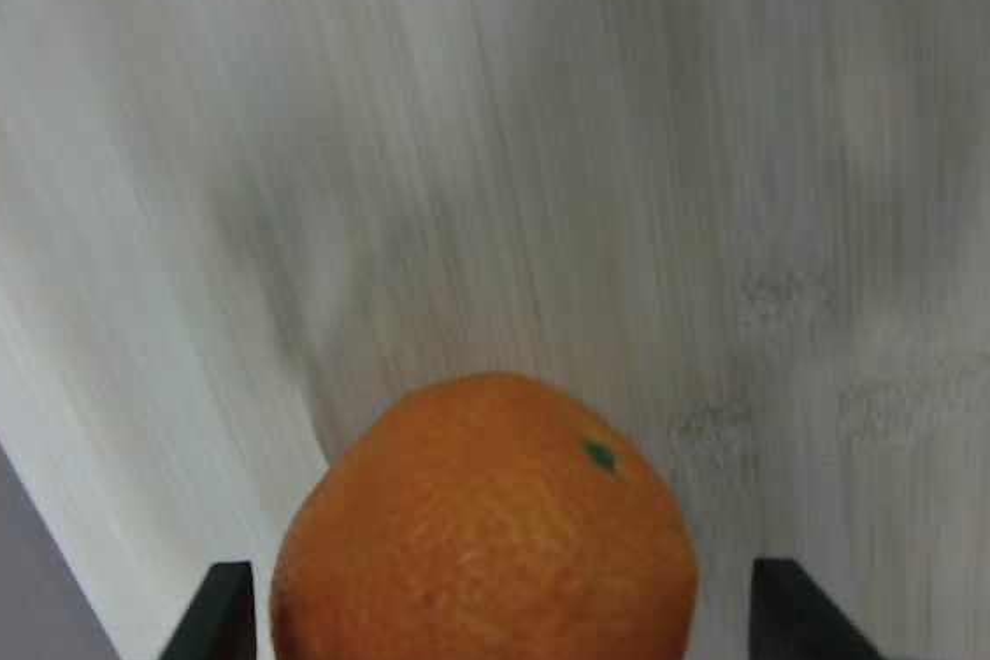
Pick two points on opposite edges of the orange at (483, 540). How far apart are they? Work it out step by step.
Physical size ≈ 7.1 cm
Endpoints: (285, 540), (688, 540)
Size in pixels = 688 − 285 = 403 px
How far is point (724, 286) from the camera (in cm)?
16.3
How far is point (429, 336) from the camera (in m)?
0.169
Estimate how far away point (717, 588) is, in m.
0.197
